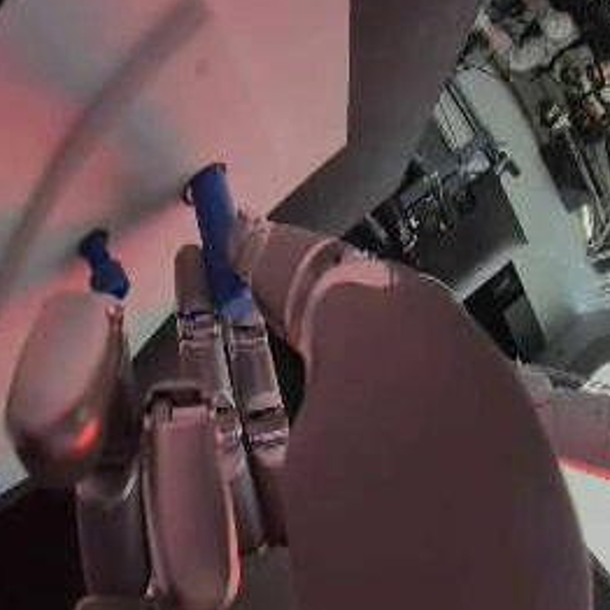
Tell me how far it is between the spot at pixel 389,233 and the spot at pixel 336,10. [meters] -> 0.602 m
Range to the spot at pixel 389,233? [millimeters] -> Roughly 679 mm.
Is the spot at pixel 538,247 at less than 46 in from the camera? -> no
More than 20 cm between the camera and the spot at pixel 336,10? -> no
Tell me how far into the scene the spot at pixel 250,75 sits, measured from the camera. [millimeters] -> It's about 104 mm away.
